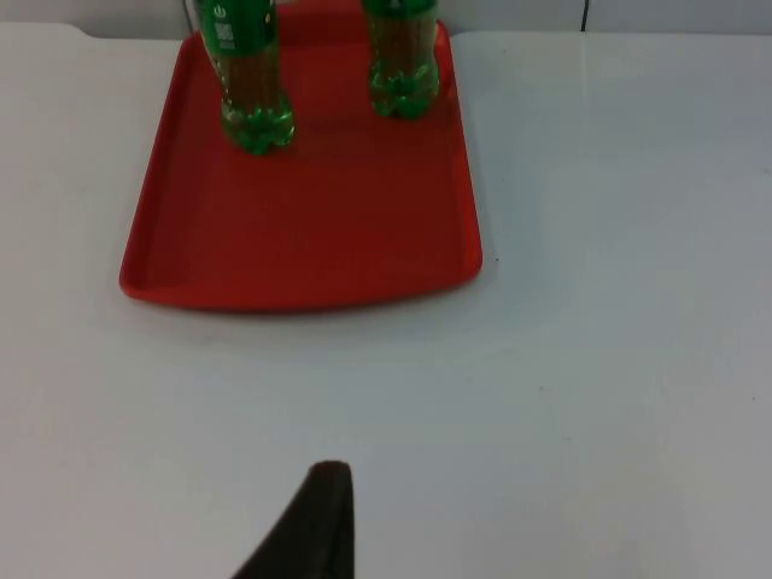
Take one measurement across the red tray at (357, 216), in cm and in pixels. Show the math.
Actual size ~ 25.5 cm
Edge pixels: (148, 168), (463, 141)
Apparent size = sqrt((463 - 148)**2 + (168 - 141)**2) = 316 px
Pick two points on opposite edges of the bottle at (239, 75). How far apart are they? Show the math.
Actual size ~ 4.7 cm
Edge pixels: (218, 79), (279, 69)
Apparent size = sqrt((279 - 218)**2 + (79 - 69)**2) = 62 px
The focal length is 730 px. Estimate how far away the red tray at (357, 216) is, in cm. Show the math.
Depth = focal length * actual size / apparent size = 730 * 25.5 / 316 = 58.9 cm
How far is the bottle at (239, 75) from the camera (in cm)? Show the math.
Depth = focal length * actual size / apparent size = 730 * 4.7 / 62 = 55.3 cm
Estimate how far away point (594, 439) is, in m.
0.43
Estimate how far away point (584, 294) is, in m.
0.50
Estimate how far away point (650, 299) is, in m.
0.50
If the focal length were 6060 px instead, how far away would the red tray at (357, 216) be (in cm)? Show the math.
Depth = focal length * actual size / apparent size = 6060 * 25.5 / 316 = 489.0 cm
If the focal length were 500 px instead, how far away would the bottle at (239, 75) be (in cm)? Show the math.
Depth = focal length * actual size / apparent size = 500 * 4.7 / 62 = 37.9 cm
